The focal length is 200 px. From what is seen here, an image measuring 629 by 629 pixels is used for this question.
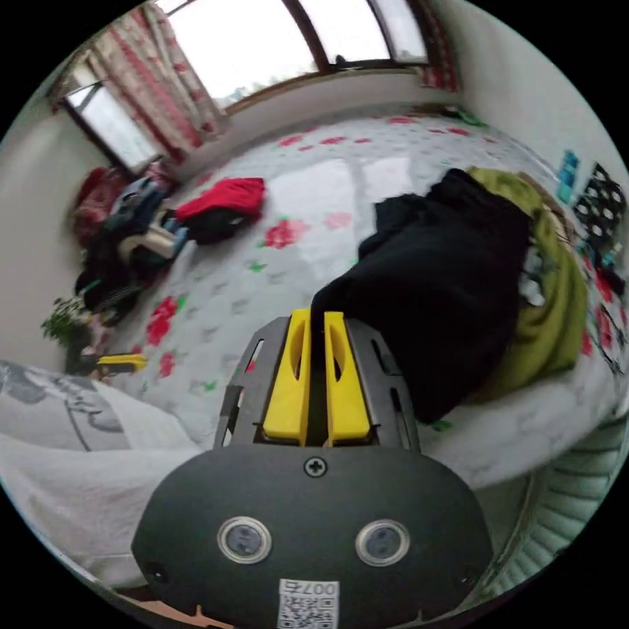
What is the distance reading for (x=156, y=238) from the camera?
2.036 ft

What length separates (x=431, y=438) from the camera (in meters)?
0.233

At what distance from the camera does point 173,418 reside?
0.387 metres

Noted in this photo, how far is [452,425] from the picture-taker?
9.05 inches

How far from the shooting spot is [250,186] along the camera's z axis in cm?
58.0

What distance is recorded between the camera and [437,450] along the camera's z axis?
21.9 centimetres

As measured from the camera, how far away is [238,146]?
1.431 meters

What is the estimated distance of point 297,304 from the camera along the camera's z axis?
41.9 cm

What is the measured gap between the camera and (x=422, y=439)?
23.6 cm
